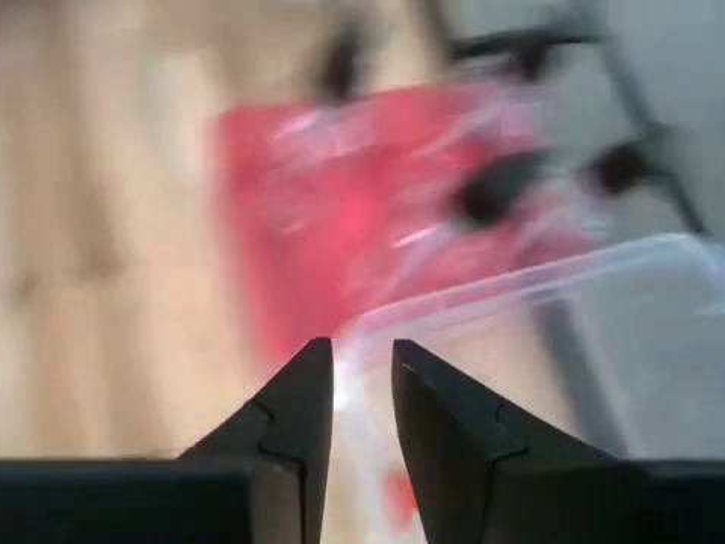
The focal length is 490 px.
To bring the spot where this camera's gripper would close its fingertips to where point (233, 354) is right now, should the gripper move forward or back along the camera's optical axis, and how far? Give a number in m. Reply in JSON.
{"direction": "forward", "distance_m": 0.241}

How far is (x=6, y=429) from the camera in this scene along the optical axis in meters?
0.29

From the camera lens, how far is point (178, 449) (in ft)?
1.05

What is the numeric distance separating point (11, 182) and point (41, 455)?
196 mm

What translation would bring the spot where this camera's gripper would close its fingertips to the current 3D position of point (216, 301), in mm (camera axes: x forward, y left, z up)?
(248, 109, -3)

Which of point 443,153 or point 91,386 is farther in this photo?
point 443,153

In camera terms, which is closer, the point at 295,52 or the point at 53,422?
the point at 53,422

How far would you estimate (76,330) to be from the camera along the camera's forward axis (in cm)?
32.2

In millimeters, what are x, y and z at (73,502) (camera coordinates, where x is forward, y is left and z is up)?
(34, 21, -17)

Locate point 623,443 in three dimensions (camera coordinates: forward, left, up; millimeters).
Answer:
(402, -203, -134)

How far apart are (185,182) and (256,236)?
0.07m

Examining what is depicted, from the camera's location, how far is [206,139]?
0.39 m

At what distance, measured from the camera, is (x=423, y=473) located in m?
0.09

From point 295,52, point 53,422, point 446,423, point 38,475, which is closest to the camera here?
point 38,475

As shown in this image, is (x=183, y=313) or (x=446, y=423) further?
(x=183, y=313)

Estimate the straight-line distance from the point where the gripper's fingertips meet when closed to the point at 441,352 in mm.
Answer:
300

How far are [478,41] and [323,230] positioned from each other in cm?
27.0

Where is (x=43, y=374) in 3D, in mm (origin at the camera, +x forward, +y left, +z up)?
(308, 214, -68)

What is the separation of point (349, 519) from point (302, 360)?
0.29 m

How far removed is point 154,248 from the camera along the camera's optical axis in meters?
0.35

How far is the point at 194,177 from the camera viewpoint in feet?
1.25

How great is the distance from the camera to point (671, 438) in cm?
38.1

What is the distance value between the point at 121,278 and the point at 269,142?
164 millimetres

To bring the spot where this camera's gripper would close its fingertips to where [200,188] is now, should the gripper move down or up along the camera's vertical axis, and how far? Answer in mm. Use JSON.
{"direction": "up", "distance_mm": 86}

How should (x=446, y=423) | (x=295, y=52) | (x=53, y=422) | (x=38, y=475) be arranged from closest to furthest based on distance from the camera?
(x=38, y=475) < (x=446, y=423) < (x=53, y=422) < (x=295, y=52)

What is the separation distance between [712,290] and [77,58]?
53.4 centimetres

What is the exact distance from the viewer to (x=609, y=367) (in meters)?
0.41
